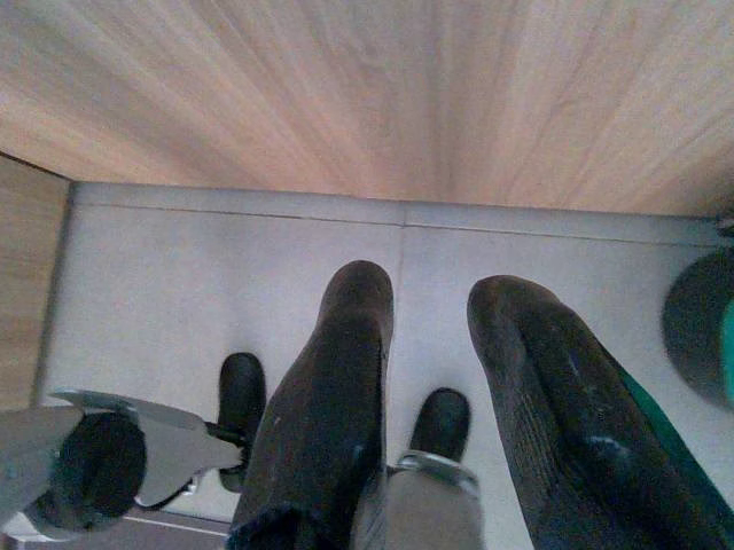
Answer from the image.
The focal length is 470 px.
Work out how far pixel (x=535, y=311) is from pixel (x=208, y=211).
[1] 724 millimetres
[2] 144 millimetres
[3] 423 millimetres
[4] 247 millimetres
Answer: [1] 724 millimetres
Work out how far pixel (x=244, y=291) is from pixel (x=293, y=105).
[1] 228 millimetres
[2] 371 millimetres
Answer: [2] 371 millimetres
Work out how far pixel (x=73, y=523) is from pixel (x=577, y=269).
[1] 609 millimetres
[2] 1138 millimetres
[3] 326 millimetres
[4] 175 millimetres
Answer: [1] 609 millimetres
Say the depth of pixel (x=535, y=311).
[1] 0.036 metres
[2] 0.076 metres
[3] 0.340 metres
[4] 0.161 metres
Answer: [2] 0.076 metres
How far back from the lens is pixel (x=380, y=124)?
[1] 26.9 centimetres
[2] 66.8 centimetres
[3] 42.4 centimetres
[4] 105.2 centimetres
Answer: [3] 42.4 centimetres
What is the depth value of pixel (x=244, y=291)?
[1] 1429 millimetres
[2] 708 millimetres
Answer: [2] 708 millimetres
